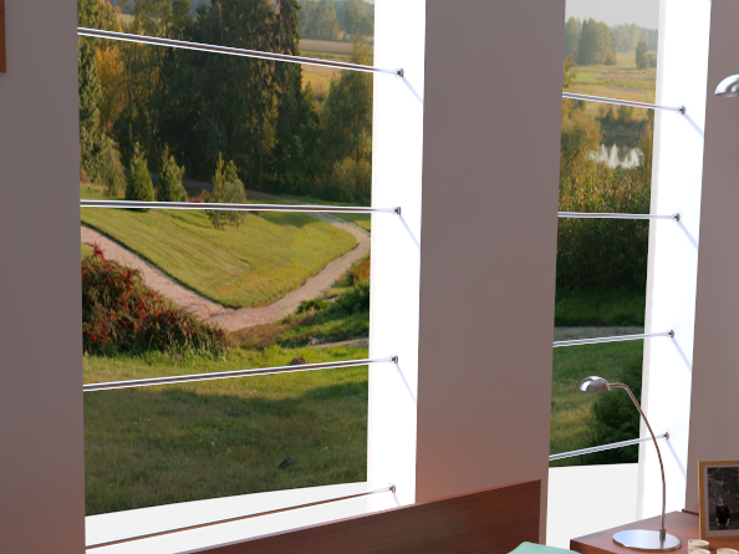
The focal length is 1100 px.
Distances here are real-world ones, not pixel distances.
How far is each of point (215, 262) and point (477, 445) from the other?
211 centimetres

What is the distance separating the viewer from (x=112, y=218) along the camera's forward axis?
445 centimetres

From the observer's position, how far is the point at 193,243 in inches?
183

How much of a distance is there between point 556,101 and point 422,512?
4.00 feet

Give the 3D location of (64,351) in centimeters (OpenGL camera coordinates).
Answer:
(-59, -14, -213)

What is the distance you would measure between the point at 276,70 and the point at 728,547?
2973 mm

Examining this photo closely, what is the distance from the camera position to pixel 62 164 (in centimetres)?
211

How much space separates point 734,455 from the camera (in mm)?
3704

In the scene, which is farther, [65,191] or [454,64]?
[454,64]

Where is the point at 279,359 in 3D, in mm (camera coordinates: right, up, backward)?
(-399, -365, -4880)

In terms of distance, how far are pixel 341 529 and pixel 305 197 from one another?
2778 millimetres

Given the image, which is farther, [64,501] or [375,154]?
[375,154]

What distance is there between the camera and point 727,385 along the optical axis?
3.65 m

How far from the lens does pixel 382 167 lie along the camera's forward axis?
2820mm

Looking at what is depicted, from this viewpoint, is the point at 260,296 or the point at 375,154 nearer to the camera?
the point at 375,154

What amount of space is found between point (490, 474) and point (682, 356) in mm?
954

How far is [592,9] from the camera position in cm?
539

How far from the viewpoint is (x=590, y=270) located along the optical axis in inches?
215

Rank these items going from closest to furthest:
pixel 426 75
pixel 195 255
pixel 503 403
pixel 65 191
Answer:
pixel 65 191
pixel 426 75
pixel 503 403
pixel 195 255

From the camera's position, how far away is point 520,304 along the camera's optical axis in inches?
117

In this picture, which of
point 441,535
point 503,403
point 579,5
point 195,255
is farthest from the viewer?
point 579,5

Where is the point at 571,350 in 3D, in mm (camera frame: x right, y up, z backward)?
(1005, -366, -5462)

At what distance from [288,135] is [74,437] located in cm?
286
